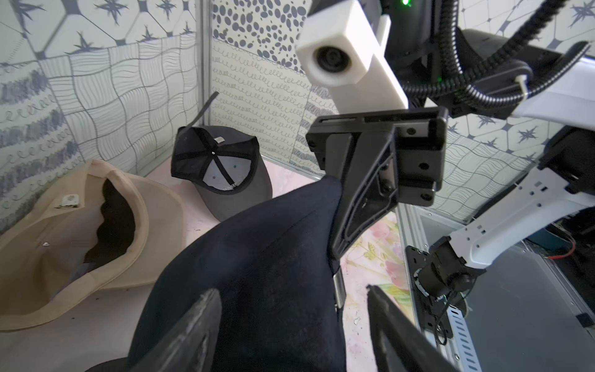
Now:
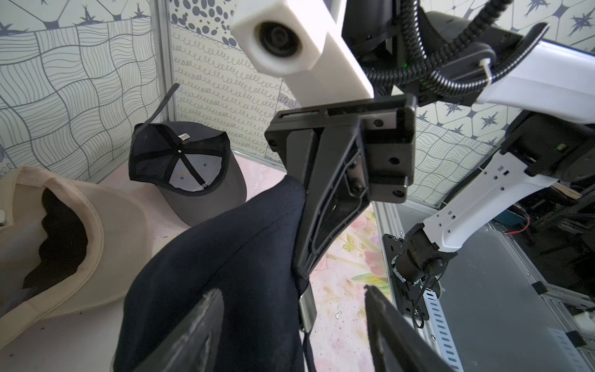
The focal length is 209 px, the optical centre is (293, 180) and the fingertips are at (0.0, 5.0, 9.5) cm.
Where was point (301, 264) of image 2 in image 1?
[335, 246]
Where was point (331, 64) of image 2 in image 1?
[373, 79]
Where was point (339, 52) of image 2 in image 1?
[381, 69]
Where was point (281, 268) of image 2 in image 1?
[318, 250]
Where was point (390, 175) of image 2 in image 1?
[419, 179]
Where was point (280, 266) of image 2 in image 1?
[317, 248]
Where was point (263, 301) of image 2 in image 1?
[300, 279]
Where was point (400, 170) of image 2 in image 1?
[429, 175]
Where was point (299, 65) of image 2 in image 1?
[347, 79]
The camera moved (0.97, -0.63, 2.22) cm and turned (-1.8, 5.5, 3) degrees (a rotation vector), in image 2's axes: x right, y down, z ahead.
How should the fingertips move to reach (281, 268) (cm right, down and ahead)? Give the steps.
Same point in image 1: (318, 250)
Lens distortion: small
Without the rotation = (318, 250) rotated by (1.8, -5.5, -3) degrees = (301, 241)
Parallax in y = 241 − 268 = -27 px
Pixels from centre = 241 − 180 = 61 px
Depth = (focal length × move down − pixels from centre × move ahead) ÷ parallax = (209 × (-0.63) − 61 × 2.22) ÷ (-27) = (-131.67 − 135.42) ÷ (-27) = -267.09 ÷ (-27) = 9.9 cm
Right of the camera ≈ -0.5 cm
Down from the camera ≈ 3.9 cm
From the fingertips = (right, down, depth) − fingertips = (-0.5, 3.9, 9.9) − (0.0, 5.0, 9.5) = (-0.5, -1.1, 0.4) cm
If I closed now, would that point be between the fingertips? maybe
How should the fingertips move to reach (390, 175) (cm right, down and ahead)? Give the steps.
Same point in image 1: (419, 179)
Lens distortion: small
Without the rotation = (419, 179) rotated by (1.8, -5.5, -3) degrees = (393, 167)
Parallax in y = 167 − 175 = -8 px, too small to triangulate
Estimated depth ≈ 14.8 cm
Right of the camera = (x − centre x) × depth ÷ focal length = (390 − 293) × 14.8 ÷ 209 = 6.9 cm
Down from the camera = (y − centre y) × depth ÷ focal length = (175 − 180) × 14.8 ÷ 209 = -0.4 cm
From the fingertips = (right, down, depth) − fingertips = (6.9, -0.4, 14.8) − (0.0, 5.0, 9.5) = (6.9, -5.4, 5.3) cm
If I closed now, would that point be between the fingertips? no
